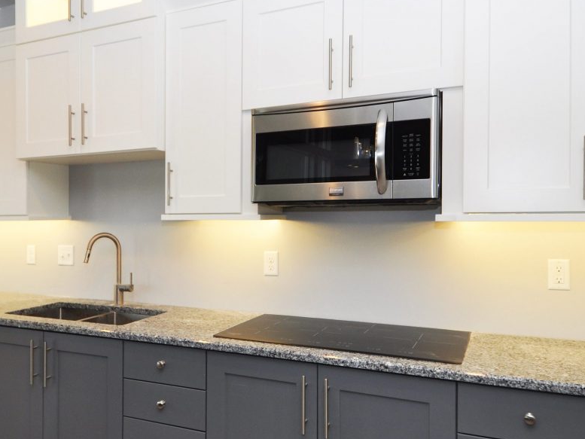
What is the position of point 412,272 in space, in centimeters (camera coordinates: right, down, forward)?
(50, 22, 231)

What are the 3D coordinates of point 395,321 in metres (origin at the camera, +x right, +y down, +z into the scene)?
(0.44, 0.44, 2.34)

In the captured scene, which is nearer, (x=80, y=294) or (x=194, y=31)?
(x=194, y=31)

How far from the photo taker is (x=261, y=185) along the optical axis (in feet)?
7.22

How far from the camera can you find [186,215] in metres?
2.37

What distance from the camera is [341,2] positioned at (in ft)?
6.80

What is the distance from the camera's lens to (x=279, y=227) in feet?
8.30

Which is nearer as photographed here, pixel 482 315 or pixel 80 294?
pixel 482 315

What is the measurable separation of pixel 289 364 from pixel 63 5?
2163mm

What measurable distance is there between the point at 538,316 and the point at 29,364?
2.18m

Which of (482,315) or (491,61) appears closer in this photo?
(491,61)

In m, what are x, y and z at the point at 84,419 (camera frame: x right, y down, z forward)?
(-0.90, 0.86, 2.26)

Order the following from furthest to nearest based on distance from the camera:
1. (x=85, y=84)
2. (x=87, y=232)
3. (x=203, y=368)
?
(x=87, y=232) → (x=85, y=84) → (x=203, y=368)

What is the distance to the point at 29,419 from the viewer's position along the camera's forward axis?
93.8 inches

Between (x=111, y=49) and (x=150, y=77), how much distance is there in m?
0.28

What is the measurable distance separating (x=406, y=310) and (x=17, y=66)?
2304 millimetres

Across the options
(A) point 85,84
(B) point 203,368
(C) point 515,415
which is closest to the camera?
(C) point 515,415

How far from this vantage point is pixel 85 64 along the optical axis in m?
2.51

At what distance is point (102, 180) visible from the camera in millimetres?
2942

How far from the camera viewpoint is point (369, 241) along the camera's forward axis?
2.38 metres

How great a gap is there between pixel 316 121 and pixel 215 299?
1.09 meters

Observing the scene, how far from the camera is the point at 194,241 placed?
8.91ft

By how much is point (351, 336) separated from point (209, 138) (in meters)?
1.03
